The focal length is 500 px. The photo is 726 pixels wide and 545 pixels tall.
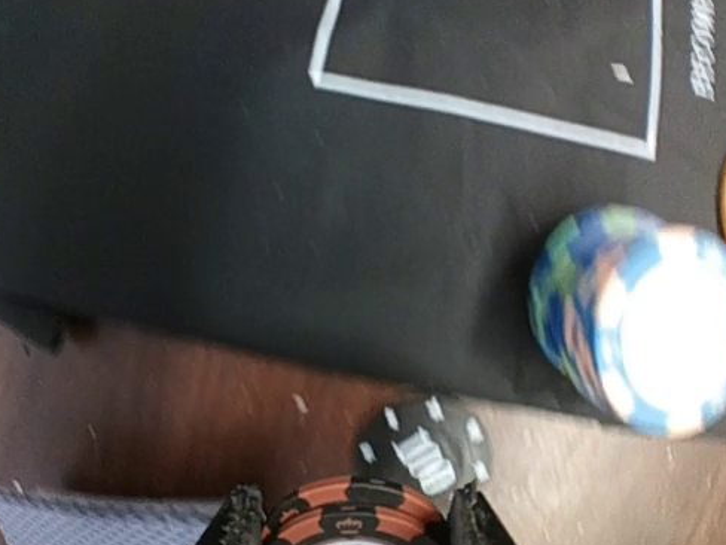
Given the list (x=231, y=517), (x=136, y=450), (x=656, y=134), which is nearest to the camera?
(x=231, y=517)

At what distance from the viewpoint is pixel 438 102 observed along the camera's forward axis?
12.4 centimetres

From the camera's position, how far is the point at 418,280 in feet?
0.413

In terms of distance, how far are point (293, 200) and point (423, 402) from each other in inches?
2.50

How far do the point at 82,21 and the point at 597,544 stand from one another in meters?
0.232

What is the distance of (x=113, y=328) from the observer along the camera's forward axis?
13.9cm

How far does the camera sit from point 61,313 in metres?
0.130

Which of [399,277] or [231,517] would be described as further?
[399,277]

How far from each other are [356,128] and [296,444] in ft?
0.289

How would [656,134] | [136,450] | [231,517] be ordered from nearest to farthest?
[231,517] < [656,134] < [136,450]

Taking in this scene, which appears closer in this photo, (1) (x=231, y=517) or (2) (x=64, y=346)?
(1) (x=231, y=517)

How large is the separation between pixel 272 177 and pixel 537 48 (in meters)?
0.080

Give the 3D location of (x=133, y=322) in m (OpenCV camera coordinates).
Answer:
(-0.063, 0.014, 0.127)

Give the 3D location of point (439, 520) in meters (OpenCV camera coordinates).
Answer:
(0.015, 0.047, 0.086)

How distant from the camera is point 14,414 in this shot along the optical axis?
14.5cm

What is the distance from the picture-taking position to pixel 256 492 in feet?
0.280

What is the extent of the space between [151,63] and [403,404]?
4.75 inches

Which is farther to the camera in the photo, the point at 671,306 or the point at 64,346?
the point at 64,346

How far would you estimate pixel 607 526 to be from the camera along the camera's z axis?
128 mm

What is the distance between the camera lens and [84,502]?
0.120m

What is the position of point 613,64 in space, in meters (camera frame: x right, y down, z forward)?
(0.071, -0.058, 0.120)

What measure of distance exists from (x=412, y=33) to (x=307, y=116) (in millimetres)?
37

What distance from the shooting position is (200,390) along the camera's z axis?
0.138 metres
